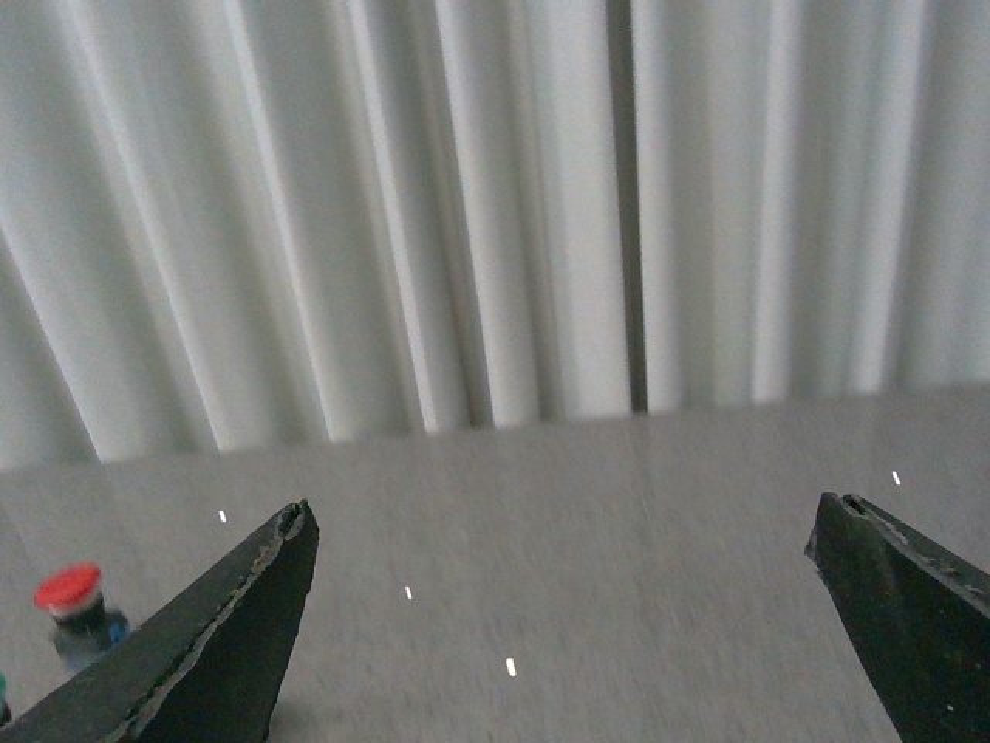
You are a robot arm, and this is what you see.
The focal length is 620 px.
The distance from the gripper fingertips to the red-capped button at [67, 587] is what? Reply in plain English.

37.9 centimeters, roughly.

